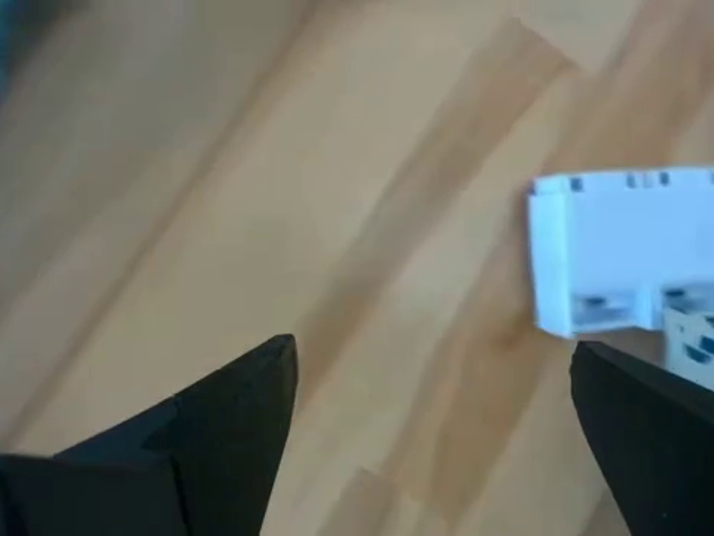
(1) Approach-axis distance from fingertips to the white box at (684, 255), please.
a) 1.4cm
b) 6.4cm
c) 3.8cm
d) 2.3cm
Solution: b
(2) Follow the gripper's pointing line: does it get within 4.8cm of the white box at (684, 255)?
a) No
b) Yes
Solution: a
